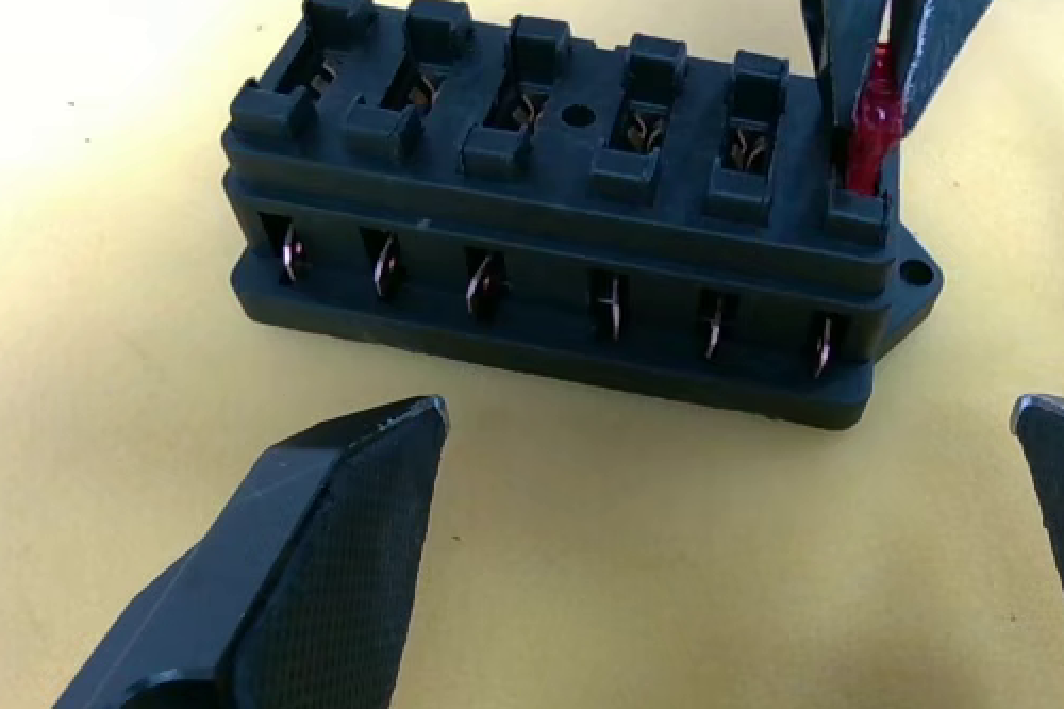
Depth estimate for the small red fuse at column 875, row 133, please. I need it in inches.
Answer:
Roughly 4.1 in.
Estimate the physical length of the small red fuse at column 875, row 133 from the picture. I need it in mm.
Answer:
It comes to about 18 mm.
